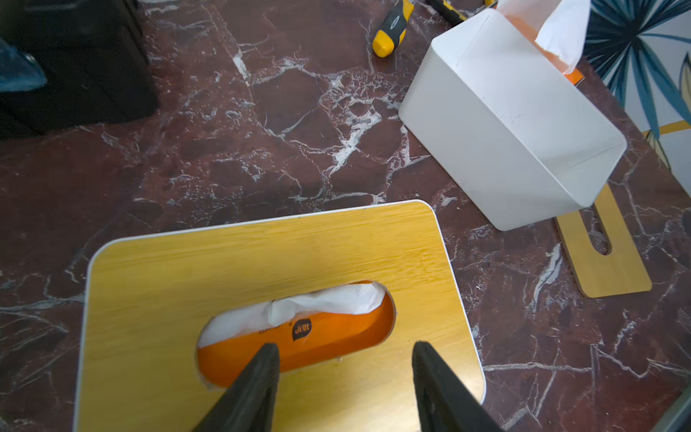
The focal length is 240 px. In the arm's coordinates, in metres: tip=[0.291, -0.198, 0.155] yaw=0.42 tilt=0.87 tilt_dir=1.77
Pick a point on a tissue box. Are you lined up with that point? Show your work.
Tissue box: pixel (471, 111)
Spot straight below the gripper: (321, 338)
Error right in the image ≈ 0.144 m
Error up in the image ≈ 0.191 m
Image right, in the arm's axes = (cos(yaw), sin(yaw)) = (cos(0.42), sin(0.42)) = (0.913, 0.408)
Image up, in the arm's axes = (-sin(yaw), cos(yaw)) = (-0.408, 0.913)
Move = error right × image right + error up × image up = 0.144 × (0.913, 0.408) + 0.191 × (-0.408, 0.913) = (0.054, 0.233) m
New position = tip + move = (0.291, -0.198) + (0.054, 0.233) = (0.345, 0.035) m
Length of the move = √(0.054² + 0.233²) = 0.239 m
Lined up (within 0.02 m)? 0.239 ≥ 0.02, so no
